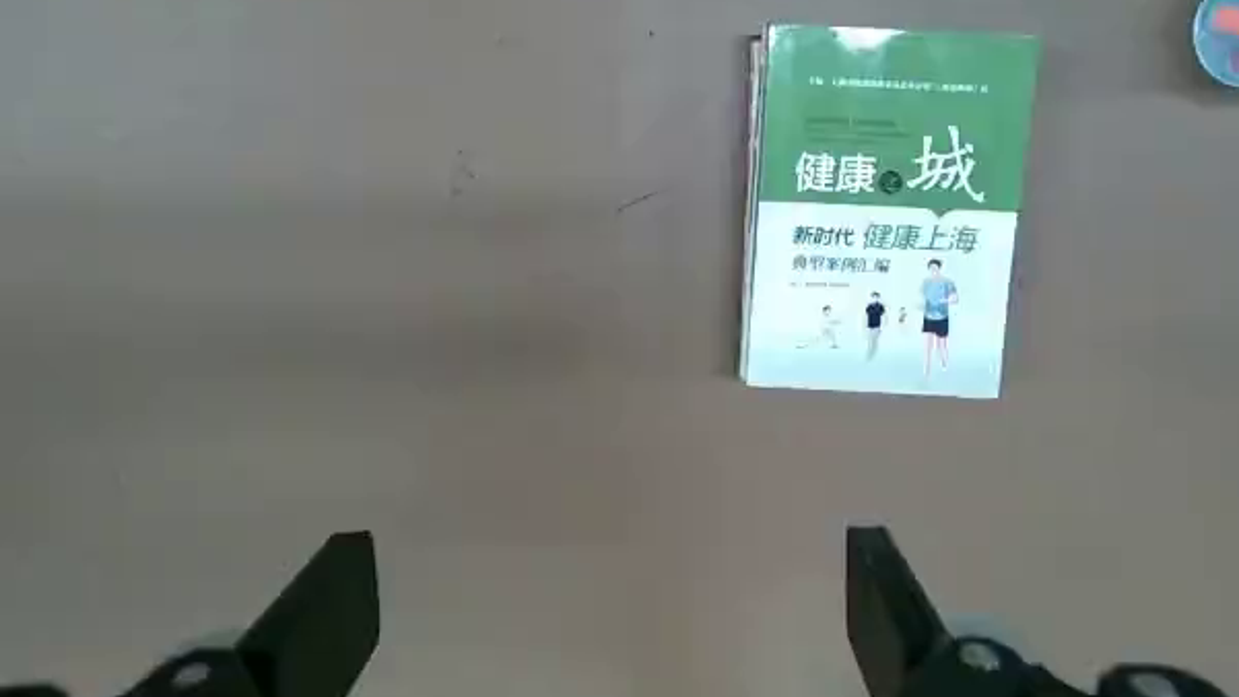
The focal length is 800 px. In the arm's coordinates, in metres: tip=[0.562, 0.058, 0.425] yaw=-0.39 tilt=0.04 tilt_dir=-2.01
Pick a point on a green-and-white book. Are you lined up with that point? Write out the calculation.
Green-and-white book: at (885, 211)
Where the gripper would land: (653, 240)
Gap right in the picture ≈ 0.152 m
Gap up in the picture ≈ 0.024 m
Picture right, in the arm's axes = (cos(yaw), sin(yaw)) = (cos(-0.39), sin(-0.39)) = (0.925, -0.380)
Picture up, in the arm's axes = (-sin(yaw), cos(yaw)) = (0.380, 0.925)
Move = gap right × picture right + gap up × picture up = 0.152 × (0.925, -0.380) + 0.024 × (0.380, 0.925) = (0.150, -0.036) m
Target = tip + move = (0.562, 0.058) + (0.150, -0.036) = (0.712, 0.022) m
Distance to move = √(0.150² + (-0.036)²) = 0.154 m
Lined up (within 0.02 m)? 0.154 ≥ 0.02, so no
